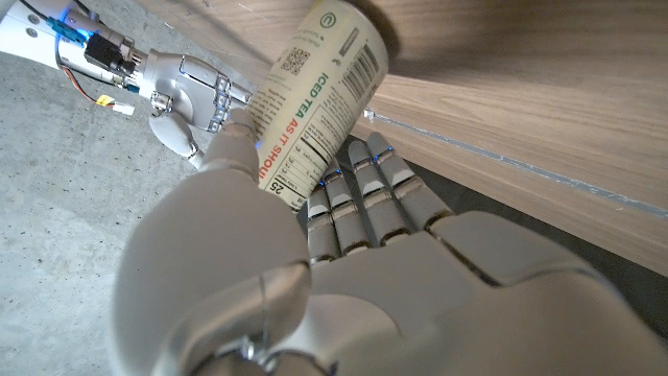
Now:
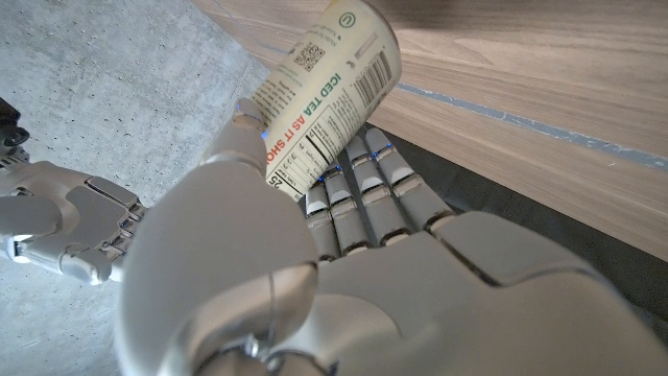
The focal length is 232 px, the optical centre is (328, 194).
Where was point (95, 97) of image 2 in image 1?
[105, 139]
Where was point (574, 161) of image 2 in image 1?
[580, 200]
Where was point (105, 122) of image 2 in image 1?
[116, 161]
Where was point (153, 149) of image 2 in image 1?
[162, 181]
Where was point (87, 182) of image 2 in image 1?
moved
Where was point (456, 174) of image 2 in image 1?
[461, 196]
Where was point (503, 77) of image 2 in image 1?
[495, 131]
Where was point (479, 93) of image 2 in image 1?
[473, 138]
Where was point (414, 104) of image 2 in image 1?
[411, 137]
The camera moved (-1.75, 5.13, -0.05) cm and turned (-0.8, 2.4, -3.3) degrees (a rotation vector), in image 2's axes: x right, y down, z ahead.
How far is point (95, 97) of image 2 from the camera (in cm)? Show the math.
Match in image 1: (105, 139)
Lens distortion: small, but non-square pixels can throw off triangulation
Depth ≈ 62.8 cm
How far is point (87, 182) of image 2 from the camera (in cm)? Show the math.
Match in image 1: it moved, so can't triangulate
Depth ≈ 25.2 cm
